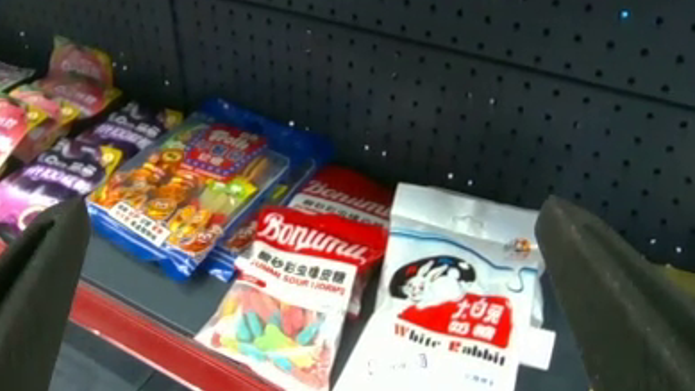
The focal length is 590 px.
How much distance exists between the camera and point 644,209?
1.910 ft

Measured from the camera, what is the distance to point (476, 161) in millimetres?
630

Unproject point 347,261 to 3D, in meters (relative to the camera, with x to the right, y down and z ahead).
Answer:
(-0.001, 0.059, 0.519)

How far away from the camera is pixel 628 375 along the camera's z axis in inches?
3.87

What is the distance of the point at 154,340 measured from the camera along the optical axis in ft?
1.694

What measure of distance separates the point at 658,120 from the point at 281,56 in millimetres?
363

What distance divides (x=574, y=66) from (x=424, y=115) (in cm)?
14.5

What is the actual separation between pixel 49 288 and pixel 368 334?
41.4 cm

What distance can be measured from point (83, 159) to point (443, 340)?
1.496 ft

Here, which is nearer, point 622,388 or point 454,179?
point 622,388

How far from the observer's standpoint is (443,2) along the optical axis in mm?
549

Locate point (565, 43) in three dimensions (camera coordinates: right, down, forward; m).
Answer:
(0.177, -0.124, 0.526)

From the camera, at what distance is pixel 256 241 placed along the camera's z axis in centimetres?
55.0

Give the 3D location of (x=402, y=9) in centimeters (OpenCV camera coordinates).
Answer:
(4.8, -16.9, 56.7)

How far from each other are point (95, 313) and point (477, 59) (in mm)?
433

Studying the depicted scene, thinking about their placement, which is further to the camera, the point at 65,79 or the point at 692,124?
the point at 65,79

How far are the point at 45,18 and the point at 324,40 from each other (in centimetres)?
44.6

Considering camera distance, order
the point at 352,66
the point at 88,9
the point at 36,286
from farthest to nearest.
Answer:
the point at 88,9
the point at 352,66
the point at 36,286

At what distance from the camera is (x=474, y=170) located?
0.637 meters

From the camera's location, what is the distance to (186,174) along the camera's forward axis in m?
0.618

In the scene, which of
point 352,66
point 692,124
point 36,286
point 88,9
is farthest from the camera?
point 88,9

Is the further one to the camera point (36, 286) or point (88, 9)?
point (88, 9)

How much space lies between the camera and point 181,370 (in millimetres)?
510
